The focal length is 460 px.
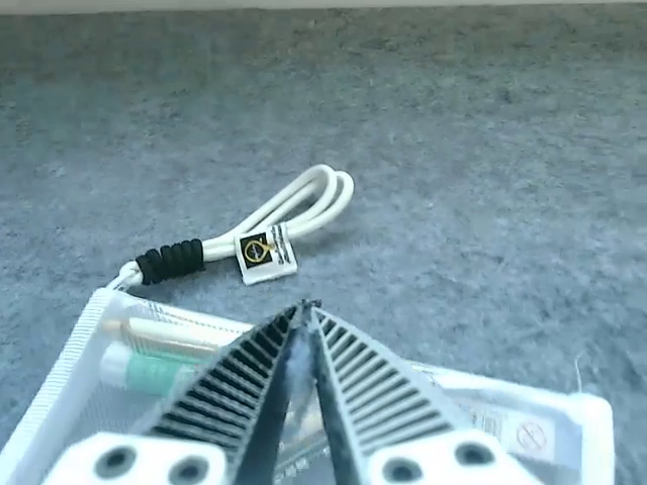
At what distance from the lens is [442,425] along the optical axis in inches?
3.31

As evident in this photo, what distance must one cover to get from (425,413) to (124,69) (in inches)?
15.65

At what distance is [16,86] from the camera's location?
37.9 cm

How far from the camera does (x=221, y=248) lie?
0.829 ft

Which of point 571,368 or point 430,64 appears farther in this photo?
point 430,64

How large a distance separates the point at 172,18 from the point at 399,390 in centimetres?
45.5

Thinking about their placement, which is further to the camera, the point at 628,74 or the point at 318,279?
the point at 628,74

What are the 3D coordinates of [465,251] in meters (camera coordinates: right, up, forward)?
(0.078, -0.005, 0.248)

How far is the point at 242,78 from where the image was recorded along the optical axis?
1.225 ft

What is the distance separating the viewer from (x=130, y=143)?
0.325 m

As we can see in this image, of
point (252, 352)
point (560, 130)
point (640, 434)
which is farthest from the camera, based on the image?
point (560, 130)

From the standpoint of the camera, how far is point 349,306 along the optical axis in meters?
0.230

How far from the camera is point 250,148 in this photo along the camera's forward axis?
1.038 ft

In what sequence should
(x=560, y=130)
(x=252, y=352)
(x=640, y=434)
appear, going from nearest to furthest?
1. (x=252, y=352)
2. (x=640, y=434)
3. (x=560, y=130)

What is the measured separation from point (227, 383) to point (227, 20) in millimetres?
420

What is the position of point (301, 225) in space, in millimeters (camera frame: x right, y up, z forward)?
(-11, 9, 257)

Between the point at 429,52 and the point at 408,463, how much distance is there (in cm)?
37.7

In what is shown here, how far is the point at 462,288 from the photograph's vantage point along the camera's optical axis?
233 mm

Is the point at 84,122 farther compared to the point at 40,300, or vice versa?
the point at 84,122

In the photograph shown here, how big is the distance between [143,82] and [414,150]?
0.230 metres

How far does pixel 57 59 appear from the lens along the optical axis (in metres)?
0.403

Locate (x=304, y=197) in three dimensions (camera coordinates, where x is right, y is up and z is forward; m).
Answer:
(-0.011, 0.026, 0.278)

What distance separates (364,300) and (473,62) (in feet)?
0.812
